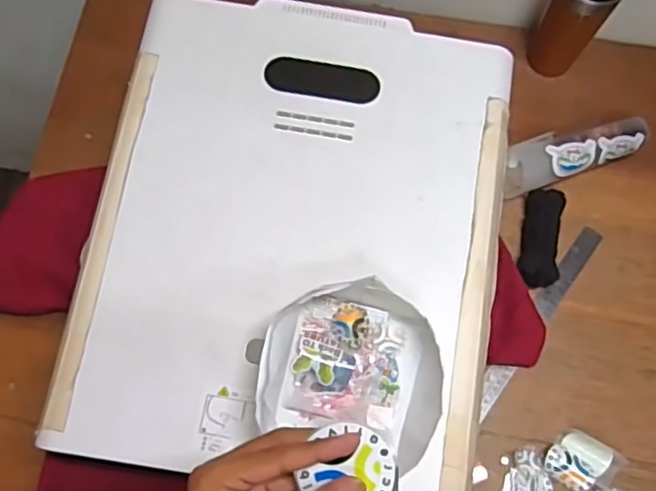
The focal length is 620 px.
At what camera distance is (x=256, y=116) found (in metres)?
0.67

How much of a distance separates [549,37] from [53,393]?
757 mm

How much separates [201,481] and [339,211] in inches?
13.40

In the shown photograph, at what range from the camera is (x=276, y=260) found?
1.958 ft

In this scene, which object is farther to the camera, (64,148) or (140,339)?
(64,148)

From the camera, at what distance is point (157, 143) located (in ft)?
2.13

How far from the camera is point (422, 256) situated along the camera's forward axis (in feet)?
2.03

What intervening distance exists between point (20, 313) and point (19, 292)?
0.03 metres

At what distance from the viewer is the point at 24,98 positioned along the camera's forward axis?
1.81 meters

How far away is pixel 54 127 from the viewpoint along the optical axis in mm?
859

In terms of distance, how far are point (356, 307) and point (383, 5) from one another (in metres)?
0.60

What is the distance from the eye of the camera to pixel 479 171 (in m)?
0.66

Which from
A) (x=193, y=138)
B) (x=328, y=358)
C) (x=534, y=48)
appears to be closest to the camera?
(x=328, y=358)

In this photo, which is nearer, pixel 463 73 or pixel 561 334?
pixel 463 73

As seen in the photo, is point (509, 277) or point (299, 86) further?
point (509, 277)

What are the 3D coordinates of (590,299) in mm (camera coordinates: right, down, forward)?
(343, 74, 813)

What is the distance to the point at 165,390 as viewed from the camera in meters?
0.55

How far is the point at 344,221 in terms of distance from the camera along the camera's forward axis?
2.042 ft

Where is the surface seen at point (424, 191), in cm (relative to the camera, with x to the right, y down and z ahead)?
(9.7, -5.1, 64.3)

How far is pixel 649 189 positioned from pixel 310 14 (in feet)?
1.63

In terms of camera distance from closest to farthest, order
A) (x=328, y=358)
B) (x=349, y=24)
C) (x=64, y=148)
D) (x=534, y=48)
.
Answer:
(x=328, y=358) → (x=349, y=24) → (x=64, y=148) → (x=534, y=48)

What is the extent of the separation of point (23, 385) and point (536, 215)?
2.209ft

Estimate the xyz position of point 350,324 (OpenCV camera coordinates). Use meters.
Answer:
(0.021, 0.076, 0.577)
